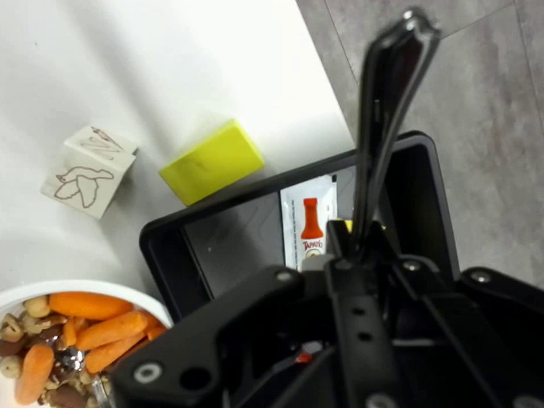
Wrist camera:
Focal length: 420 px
in the picture how much farther away the yellow note seen at (213, 160) is than the paper scrap seen at (93, 164)
A) 1.6in
B) 0.8in
C) 3.5in
D) 0.4in
Answer:
A)
Compute the depth of point (100, 226) in camera coordinates.
A) 5.2in
B) 2.5in
C) 10.7in
D) 1.2in
Answer:
C)
Tell me whether the ketchup packet seen at (310, 228) is closer to the camera than point (523, 289).
A) Yes
B) No
Answer:
B)
What's the depth of point (266, 131) in this frame?
A) 35.4in
B) 19.2in
C) 10.5in
Answer:
C)
So how far away from us is the tray seen at (217, 246) in this picture?
A) 11.0in
B) 16.5in
Answer:
A)
In this image, which is closer: point (205, 206) or point (382, 18)?
A) point (205, 206)
B) point (382, 18)
Answer:
A)
